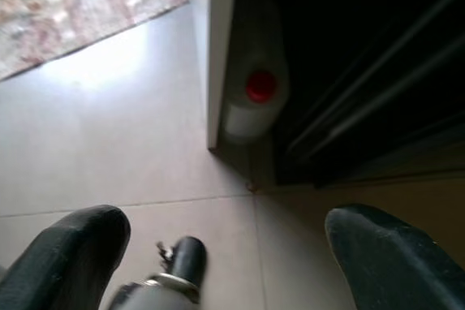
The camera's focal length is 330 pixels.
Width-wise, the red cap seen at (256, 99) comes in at 46 mm.
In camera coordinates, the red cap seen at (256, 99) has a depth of 473 mm.
